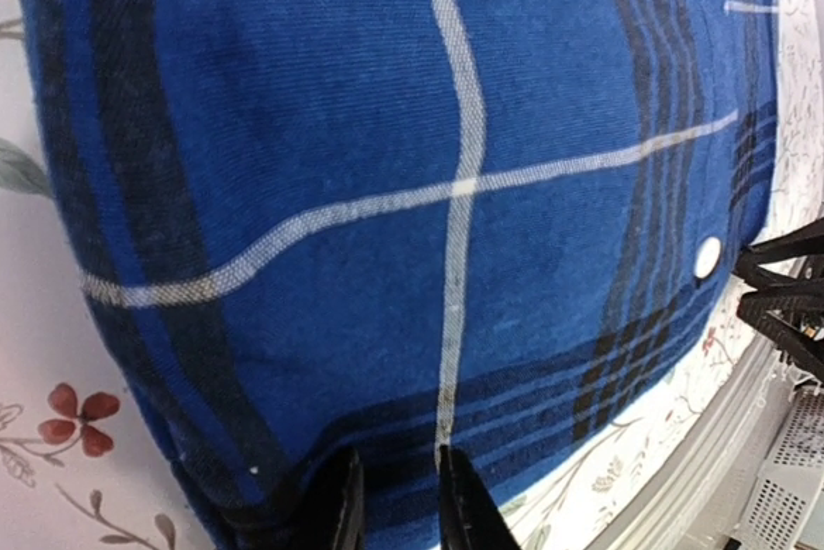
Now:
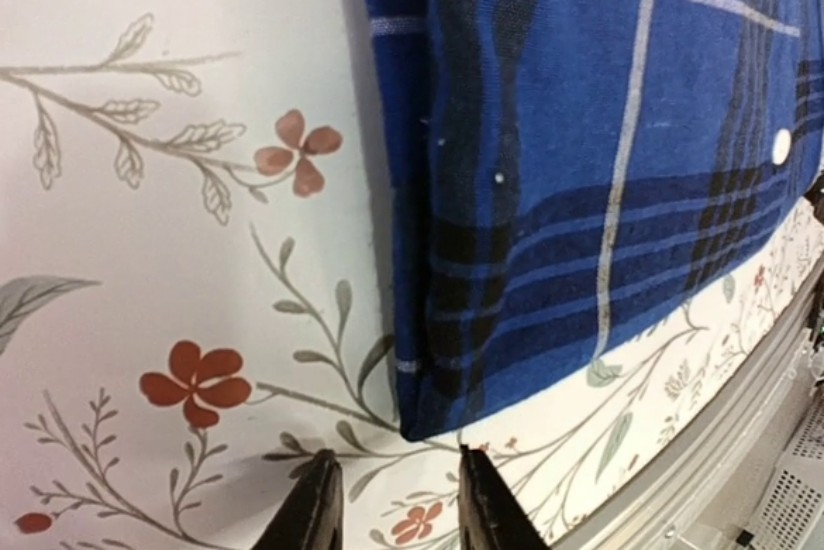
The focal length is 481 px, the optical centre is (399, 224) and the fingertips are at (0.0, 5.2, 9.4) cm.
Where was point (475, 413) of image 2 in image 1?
out of view
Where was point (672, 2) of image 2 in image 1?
[507, 192]
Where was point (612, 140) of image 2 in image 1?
[429, 355]
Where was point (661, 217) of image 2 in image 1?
[520, 397]
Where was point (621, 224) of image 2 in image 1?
[460, 416]
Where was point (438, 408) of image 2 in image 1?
out of view
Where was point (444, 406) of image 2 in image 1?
out of view
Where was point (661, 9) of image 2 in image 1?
[488, 206]
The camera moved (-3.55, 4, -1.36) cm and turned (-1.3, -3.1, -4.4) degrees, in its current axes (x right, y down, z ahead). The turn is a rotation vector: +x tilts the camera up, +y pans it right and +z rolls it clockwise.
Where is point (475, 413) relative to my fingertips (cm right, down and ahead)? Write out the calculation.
Match in image 1: out of view, so can't triangulate
Estimated depth ≈ 9.9 cm
Right of the camera ≈ 1.7 cm
Down from the camera ≈ 4.1 cm
Offset = (right, down, depth) − fingertips = (1.7, 4.1, 9.9) − (0.0, 5.2, 9.4) = (1.7, -1.1, 0.5) cm
Would closing now pinch that exact spot? maybe
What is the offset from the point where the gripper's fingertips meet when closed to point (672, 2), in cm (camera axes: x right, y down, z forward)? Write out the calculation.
Match in image 1: (507, 192)
Lens distortion: too large to triangulate
Estimated depth ≈ 8.0 cm
Right of the camera ≈ 5.6 cm
Down from the camera ≈ -4.5 cm
Offset = (right, down, depth) − fingertips = (5.6, -4.5, 8.0) − (0.0, 5.2, 9.4) = (5.6, -9.7, -1.4) cm
Would closing now pinch that exact spot? no
